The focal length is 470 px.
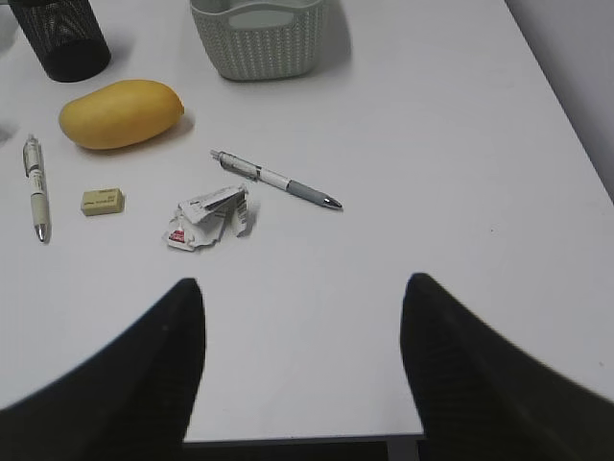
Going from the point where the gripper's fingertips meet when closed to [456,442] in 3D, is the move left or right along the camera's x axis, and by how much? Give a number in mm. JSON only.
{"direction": "right", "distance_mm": 28}

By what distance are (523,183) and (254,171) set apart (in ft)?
0.812

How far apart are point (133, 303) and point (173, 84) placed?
0.904ft

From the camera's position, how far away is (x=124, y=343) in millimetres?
87

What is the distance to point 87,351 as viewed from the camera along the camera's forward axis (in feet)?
1.159

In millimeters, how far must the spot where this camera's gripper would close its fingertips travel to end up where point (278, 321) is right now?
247

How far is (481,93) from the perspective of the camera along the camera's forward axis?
20.02 inches

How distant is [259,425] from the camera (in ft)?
1.037

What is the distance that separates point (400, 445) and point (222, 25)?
40.4cm

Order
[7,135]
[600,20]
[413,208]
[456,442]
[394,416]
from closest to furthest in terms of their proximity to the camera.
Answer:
[456,442]
[394,416]
[413,208]
[600,20]
[7,135]

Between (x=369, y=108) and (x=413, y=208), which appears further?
(x=369, y=108)

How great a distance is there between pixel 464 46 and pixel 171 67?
34.9 cm

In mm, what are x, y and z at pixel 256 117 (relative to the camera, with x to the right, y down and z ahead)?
(-56, -102, 504)

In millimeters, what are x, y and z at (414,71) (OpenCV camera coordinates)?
(121, -160, 536)

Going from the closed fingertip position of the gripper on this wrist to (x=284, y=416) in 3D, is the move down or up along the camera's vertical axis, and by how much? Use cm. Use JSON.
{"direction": "down", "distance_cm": 11.2}

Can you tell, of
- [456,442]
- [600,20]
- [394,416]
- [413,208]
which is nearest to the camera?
[456,442]

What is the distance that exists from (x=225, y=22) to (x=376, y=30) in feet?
0.682

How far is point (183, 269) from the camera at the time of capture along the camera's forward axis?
39.3 centimetres

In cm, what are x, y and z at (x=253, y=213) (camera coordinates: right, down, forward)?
(-5.0, 0.1, 42.5)

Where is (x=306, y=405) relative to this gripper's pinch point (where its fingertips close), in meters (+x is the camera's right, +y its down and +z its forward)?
(0.000, 0.106, 0.201)

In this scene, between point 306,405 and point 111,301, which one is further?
point 111,301

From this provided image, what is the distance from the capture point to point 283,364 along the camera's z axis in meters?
0.340

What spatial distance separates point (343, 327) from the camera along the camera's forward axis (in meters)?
0.355

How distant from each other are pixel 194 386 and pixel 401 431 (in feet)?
0.789

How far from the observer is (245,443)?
0.313 m

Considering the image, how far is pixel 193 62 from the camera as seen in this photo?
567mm

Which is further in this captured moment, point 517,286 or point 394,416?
point 517,286
